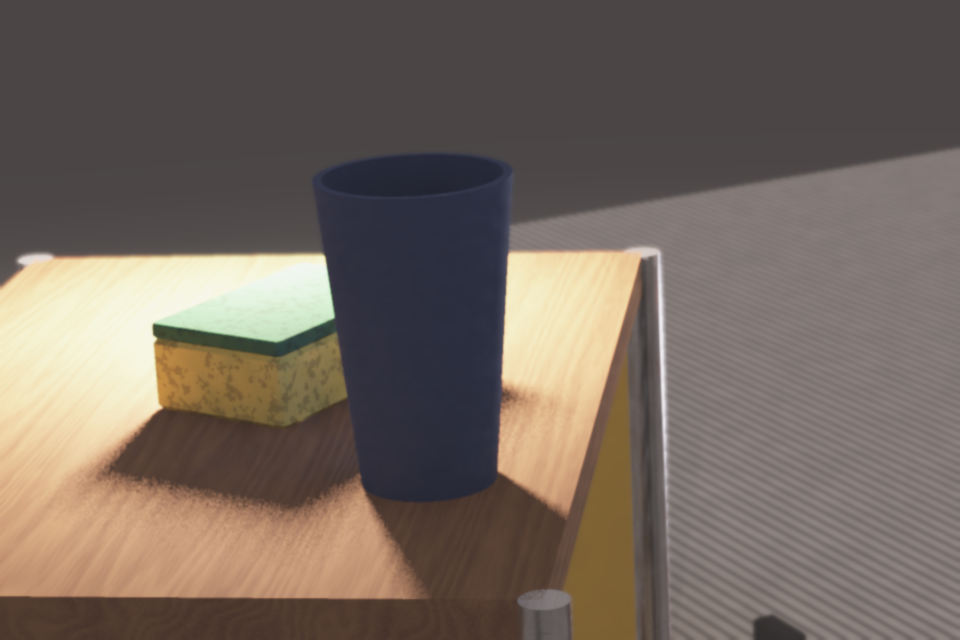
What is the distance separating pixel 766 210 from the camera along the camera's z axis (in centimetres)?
640.9

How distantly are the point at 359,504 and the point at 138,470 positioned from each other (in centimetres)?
9.1

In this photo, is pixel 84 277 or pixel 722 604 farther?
pixel 722 604

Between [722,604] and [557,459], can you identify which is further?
[722,604]

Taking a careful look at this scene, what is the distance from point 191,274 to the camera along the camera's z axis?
1.162m

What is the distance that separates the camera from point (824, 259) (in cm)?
594.4

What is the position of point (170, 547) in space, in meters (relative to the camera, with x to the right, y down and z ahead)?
(-0.100, 0.073, 0.836)

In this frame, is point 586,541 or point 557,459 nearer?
point 557,459

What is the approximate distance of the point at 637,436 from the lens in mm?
1180

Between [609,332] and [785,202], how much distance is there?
5489mm

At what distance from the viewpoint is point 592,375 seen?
0.990 metres

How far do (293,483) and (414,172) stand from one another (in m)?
0.114

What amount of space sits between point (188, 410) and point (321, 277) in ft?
0.278

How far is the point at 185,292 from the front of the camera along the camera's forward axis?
1133 millimetres

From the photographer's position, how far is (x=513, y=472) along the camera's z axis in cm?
88.9

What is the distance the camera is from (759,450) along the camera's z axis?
4.707 m

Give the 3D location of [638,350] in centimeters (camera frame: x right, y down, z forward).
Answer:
(7.1, 1.4, 116.7)
